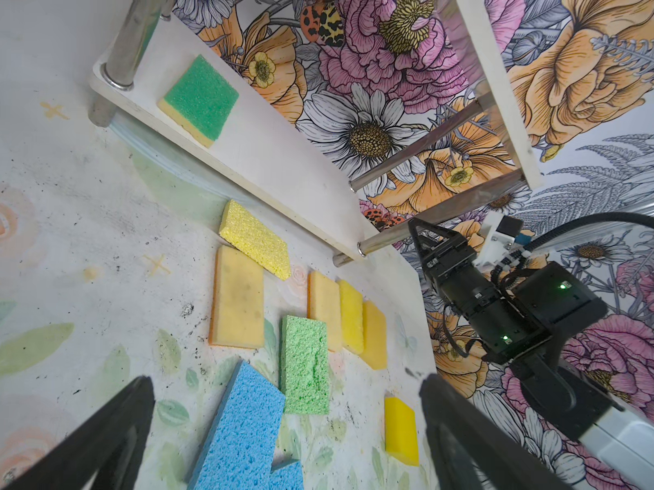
What vertical offset, in the gripper frame, lies between the light blue sponge located at column 237, row 451 and the gripper's approach axis in cm? Roughly is fine. Number only. Count down as positive.
Answer:
22
Depth reading at the pale yellow sponge located at column 243, row 230 in cm? Roughly is fine. Number only.
Answer:
38
Suppose you drive the end effector forward by 23 centimetres. Would you still come up short of the light blue sponge located at column 237, row 451? Answer yes or no.
Answer:
no
Tell me if the light blue sponge located at column 237, row 451 is further right than the fingers. Answer yes or no.
Answer:
no
I need to center on the pale yellow sponge located at column 243, row 230. Shift left or right?
Answer:
left
